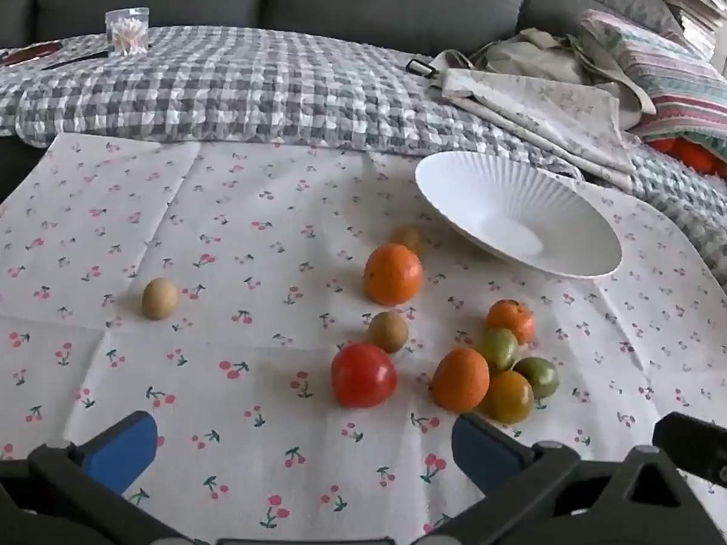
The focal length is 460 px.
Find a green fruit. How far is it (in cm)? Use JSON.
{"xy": [539, 371], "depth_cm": 25.4}
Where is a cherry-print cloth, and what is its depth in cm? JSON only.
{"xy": [28, 343], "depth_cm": 26.3}
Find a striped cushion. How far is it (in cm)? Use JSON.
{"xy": [657, 72], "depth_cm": 54.5}
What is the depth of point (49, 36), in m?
0.830
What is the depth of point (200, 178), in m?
0.436
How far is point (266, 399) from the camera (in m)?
0.254
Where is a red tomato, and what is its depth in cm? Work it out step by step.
Pixel: (363, 371)
Edge pixels: (330, 375), (396, 375)
Apparent size = 396 − 330 = 66 px
Actual size ≈ 3.6 cm
Depth = focal length × actual size ÷ apparent size = 460 × 3.6 ÷ 66 = 25.1 cm
